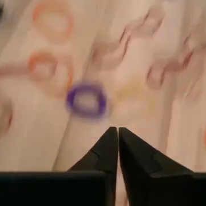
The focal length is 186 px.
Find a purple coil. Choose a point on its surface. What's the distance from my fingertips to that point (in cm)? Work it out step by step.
Where the fingertips would meet: pixel (118, 137), depth: about 11.0 cm
Purple coil: pixel (87, 99), depth: about 25.1 cm
Ahead = object depth - fingertip depth = 25.1 - 11.0 = 14.1 cm
Right of the fingertips: about -2.9 cm
Down from the fingertips: about -2.6 cm
Distance = sqrt(ahead^2 + right^2 + down^2) = sqrt(14.1^2 + (-2.9)^2 + (-2.6)^2) = 14.6 cm
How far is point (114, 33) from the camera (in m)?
0.291
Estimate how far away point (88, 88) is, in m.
0.256
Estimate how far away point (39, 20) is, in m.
0.271
